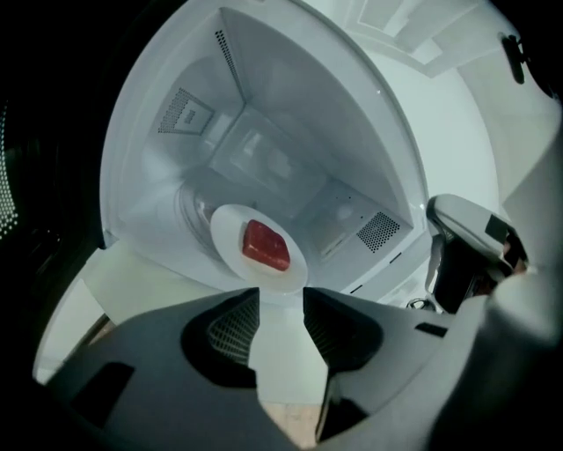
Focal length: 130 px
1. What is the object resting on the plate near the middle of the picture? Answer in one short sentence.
It is a red block that looks like a piece of meat.
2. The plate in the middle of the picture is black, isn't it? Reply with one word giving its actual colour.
White
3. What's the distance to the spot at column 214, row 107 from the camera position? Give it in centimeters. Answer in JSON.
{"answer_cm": 16.4}
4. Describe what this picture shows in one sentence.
A robot gripper points into an open microwave-like compartment with a pale interior, where a red block of what looks like food sits on a plate.
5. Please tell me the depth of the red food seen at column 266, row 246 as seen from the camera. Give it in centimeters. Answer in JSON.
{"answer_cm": 15.2}
